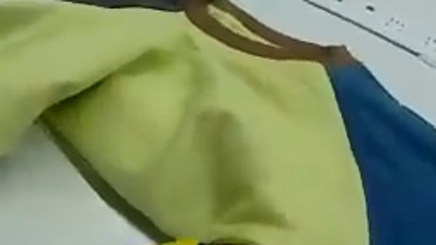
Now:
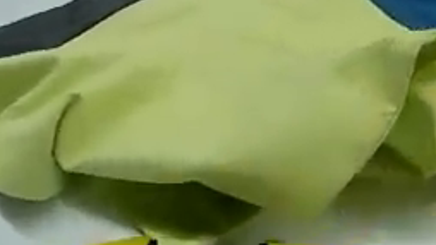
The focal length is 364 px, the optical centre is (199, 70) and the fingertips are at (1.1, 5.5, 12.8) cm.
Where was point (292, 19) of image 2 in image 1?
[252, 94]
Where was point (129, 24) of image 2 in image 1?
[102, 28]
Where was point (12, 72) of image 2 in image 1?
out of view
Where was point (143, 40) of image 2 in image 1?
[107, 50]
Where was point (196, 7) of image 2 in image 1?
[170, 39]
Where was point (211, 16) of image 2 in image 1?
[180, 55]
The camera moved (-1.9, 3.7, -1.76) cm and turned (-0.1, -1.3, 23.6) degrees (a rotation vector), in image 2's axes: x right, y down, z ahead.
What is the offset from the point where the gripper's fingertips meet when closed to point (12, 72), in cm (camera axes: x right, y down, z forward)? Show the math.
In image 1: out of view, so can't triangulate
Estimated depth ≈ 20.1 cm
Right of the camera ≈ -11.4 cm
Down from the camera ≈ 0.1 cm
Offset = (right, down, depth) − fingertips = (-11.4, 0.1, 20.1) − (1.1, 5.5, 12.8) = (-12.5, -5.4, 7.3) cm
Would closing now pinch that exact spot? no
